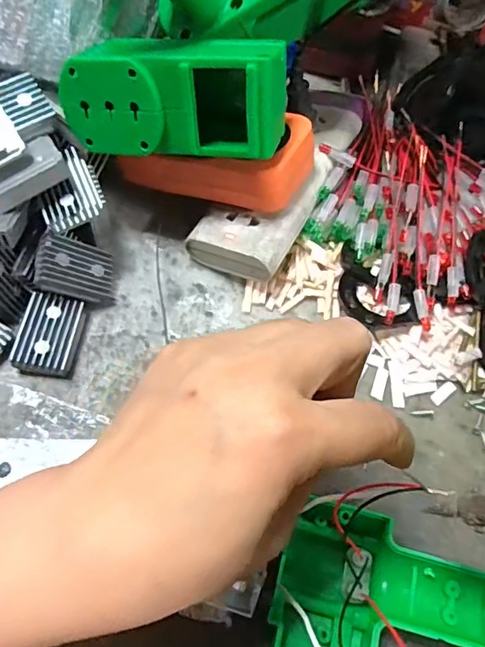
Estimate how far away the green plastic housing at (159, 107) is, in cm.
27.2
